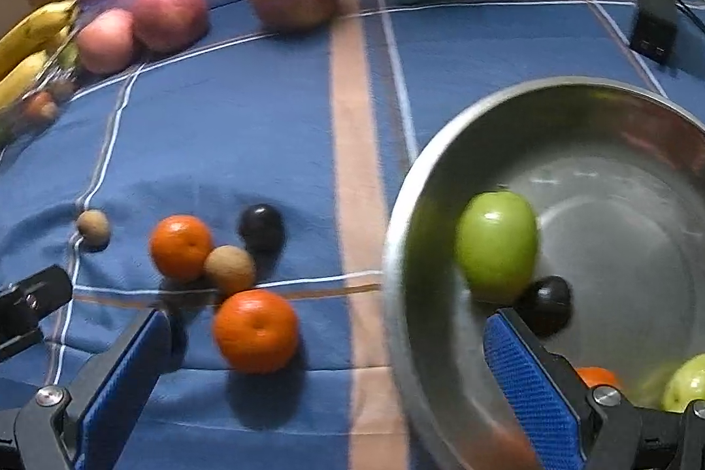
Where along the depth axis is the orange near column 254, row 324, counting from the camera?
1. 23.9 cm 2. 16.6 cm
2
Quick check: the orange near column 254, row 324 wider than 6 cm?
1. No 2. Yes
1
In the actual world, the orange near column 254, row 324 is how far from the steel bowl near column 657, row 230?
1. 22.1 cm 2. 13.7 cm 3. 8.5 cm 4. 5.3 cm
1
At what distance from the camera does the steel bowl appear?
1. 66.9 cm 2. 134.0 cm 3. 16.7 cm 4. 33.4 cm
3
